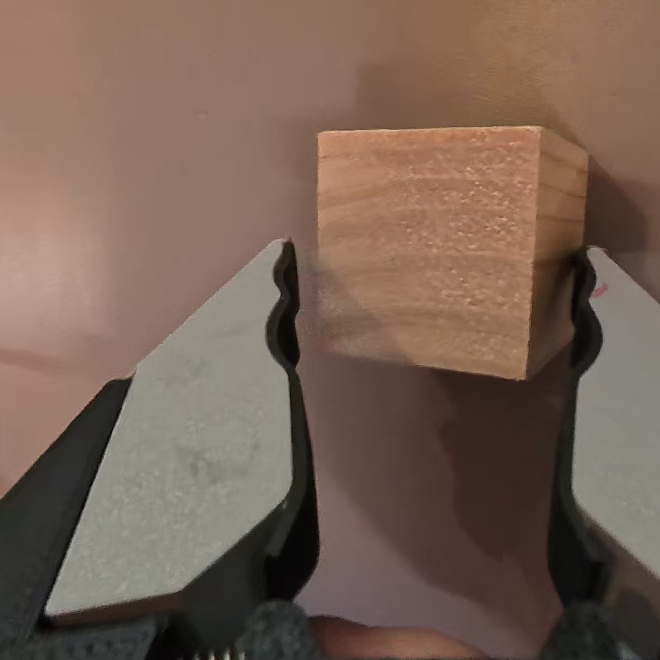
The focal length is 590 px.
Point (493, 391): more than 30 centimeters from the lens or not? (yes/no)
no
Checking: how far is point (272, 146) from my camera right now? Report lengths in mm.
203 millimeters
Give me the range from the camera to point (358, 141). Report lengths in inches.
5.0 inches
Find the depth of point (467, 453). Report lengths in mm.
180 millimeters
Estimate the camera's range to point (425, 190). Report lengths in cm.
12.0 centimeters
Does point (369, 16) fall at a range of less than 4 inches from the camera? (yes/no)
no
